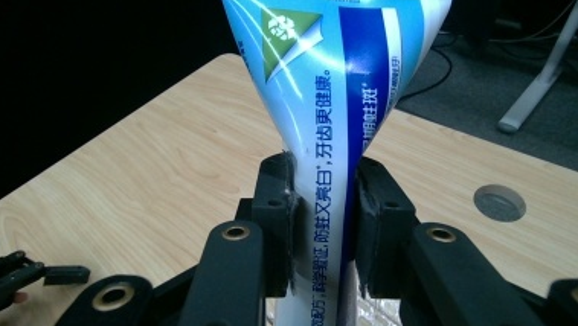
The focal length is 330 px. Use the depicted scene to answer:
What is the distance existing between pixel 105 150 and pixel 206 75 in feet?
0.737

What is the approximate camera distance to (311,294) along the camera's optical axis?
0.091 meters

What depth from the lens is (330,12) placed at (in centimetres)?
7.5

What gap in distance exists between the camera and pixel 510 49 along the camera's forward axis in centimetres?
161.5

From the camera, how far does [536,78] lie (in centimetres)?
143.0

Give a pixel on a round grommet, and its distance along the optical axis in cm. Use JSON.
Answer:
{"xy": [500, 201], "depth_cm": 35.3}

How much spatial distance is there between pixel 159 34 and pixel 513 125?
1267 millimetres

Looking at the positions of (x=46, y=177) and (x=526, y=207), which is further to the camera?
(x=46, y=177)

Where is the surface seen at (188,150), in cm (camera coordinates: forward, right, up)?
(49.2, -14.9, 1.9)

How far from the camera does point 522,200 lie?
34.8 cm

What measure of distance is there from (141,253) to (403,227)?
1.233ft

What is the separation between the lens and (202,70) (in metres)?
0.646

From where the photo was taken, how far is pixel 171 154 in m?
0.491

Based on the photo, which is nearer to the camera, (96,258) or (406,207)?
(406,207)

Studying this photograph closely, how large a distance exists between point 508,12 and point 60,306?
7.011 feet

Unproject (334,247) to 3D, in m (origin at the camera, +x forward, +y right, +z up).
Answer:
(0.088, 0.012, -0.023)

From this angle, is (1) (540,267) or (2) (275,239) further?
(1) (540,267)

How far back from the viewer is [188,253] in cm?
37.1
